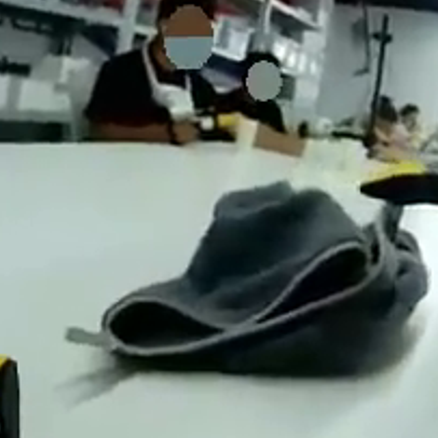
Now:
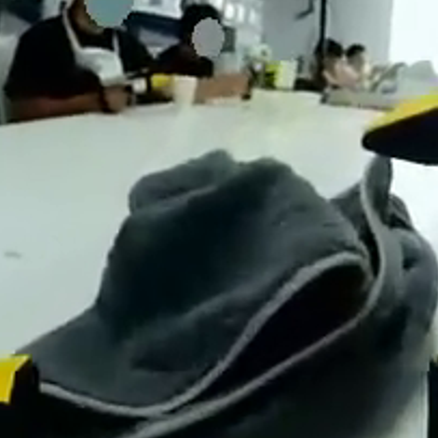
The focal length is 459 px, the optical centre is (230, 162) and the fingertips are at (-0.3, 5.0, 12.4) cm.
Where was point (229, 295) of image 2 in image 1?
[280, 266]
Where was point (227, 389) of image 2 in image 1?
[273, 317]
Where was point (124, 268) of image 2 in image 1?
[212, 248]
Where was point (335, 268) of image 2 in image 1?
[347, 250]
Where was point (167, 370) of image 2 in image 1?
[237, 308]
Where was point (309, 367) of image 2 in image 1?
[325, 311]
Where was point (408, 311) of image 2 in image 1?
[396, 294]
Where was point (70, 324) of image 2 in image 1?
[170, 283]
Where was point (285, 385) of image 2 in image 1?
[309, 319]
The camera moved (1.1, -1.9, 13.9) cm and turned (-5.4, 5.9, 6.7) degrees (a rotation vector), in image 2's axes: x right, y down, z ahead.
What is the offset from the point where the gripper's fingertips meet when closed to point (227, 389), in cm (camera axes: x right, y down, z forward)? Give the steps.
Match in image 1: (273, 317)
Lens distortion: too large to triangulate
Depth by eye ≈ 17.0 cm
Right of the camera ≈ -0.1 cm
Down from the camera ≈ 9.2 cm
From the fingertips = (right, down, depth) - fingertips = (-0.1, 9.2, 17.0) - (-0.3, 5.0, 12.4) = (0.2, 4.2, 4.6) cm
Between the fingers? no
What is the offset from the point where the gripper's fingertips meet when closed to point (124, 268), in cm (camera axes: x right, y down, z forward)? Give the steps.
Match in image 1: (212, 248)
Lens distortion: small
Without the rotation = (212, 248) rotated by (5.4, -5.9, -6.7) degrees = (173, 209)
Disparity in y = 209 - 268 = -59 px
Pixels from centre = 209 - 162 = 47 px
Depth = (focal length × move down - pixels from centre × move ahead) / disparity = (459 × (-1.9) - 47 × 13.9) / (-59) = (-872.1 - 653.3) / (-59) = -1525.4 / (-59) = 25.9 cm
Right of the camera ≈ -6.2 cm
Down from the camera ≈ 6.2 cm
From the fingertips = (right, down, depth) - fingertips = (-6.2, 6.2, 25.9) - (-0.3, 5.0, 12.4) = (-5.9, 1.2, 13.5) cm
Between the fingers? no
